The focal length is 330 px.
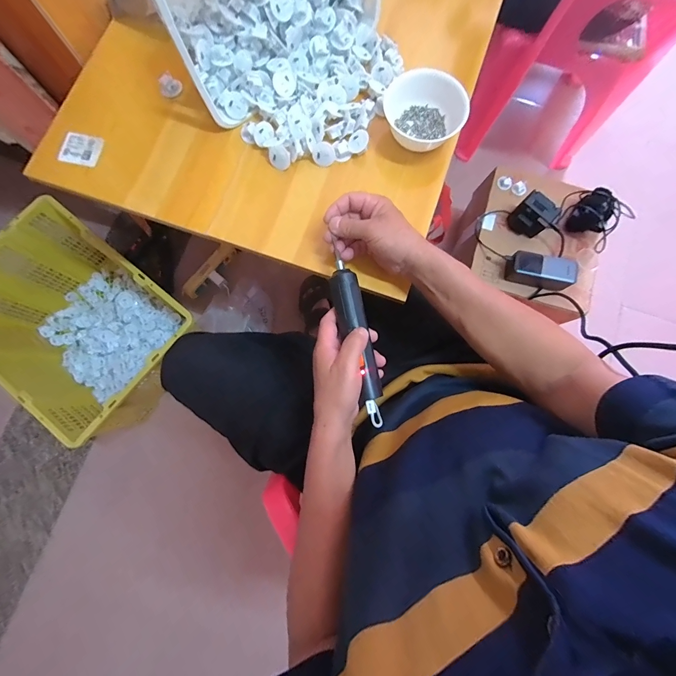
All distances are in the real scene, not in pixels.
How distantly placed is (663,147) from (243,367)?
1.699m

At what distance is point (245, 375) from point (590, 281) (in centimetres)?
77.3

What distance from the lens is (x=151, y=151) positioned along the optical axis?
1.620 feet

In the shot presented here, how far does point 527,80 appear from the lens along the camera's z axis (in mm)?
1076

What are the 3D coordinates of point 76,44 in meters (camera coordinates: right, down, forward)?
(-0.412, -0.462, 0.514)

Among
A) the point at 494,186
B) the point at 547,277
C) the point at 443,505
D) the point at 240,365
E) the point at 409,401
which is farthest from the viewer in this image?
the point at 494,186

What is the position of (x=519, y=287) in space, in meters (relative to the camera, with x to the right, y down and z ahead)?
(0.410, -0.114, 0.739)

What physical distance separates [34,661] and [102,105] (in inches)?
49.68

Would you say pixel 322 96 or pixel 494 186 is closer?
pixel 322 96

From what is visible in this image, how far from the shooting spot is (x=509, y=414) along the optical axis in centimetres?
36.5

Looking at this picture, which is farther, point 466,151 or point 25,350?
point 466,151

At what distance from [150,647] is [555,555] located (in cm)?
107.9

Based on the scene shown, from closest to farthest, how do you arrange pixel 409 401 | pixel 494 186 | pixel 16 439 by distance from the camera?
pixel 409 401
pixel 494 186
pixel 16 439

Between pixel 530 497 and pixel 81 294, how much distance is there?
1165 millimetres

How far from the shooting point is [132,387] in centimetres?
68.3

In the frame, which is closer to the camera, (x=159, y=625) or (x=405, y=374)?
(x=405, y=374)

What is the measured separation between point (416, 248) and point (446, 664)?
1.174ft

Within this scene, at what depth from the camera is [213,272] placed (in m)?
0.944

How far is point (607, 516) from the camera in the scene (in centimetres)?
20.0

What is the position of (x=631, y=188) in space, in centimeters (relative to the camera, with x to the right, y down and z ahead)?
(120.0, -61.3, 133.7)

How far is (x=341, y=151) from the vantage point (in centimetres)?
47.9

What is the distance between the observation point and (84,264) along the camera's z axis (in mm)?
924

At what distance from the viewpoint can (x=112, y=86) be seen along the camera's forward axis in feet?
1.633
